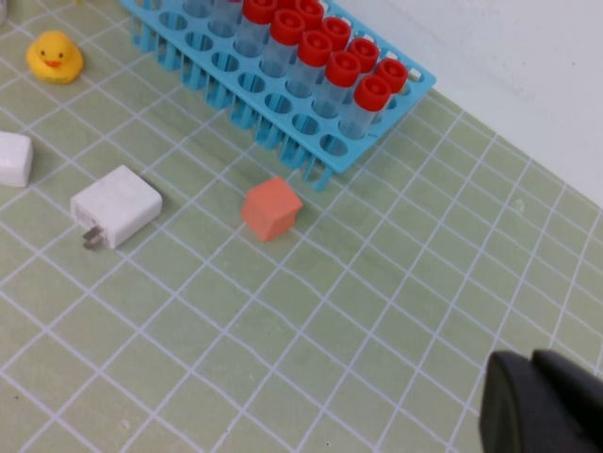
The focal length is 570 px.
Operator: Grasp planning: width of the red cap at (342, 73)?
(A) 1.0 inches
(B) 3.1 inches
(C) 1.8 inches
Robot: (A)
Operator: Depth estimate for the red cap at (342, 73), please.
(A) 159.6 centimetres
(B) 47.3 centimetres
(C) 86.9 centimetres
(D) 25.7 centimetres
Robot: (B)
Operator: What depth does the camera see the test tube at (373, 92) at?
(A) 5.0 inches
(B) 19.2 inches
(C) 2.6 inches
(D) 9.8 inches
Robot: (B)
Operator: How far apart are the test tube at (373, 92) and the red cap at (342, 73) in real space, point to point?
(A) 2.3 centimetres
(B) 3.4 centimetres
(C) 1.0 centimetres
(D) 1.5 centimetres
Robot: (B)
